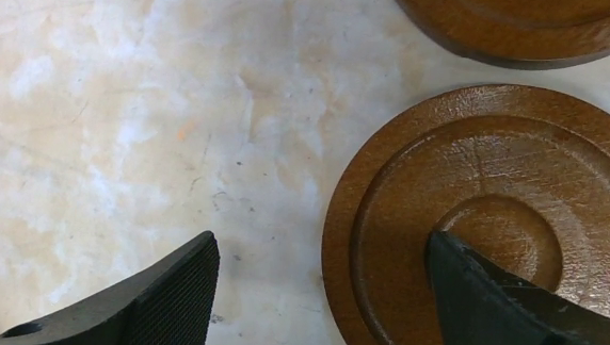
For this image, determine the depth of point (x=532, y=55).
around 14.0 centimetres
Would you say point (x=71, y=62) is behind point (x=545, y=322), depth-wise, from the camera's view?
yes
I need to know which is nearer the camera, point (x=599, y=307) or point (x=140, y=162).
point (x=599, y=307)
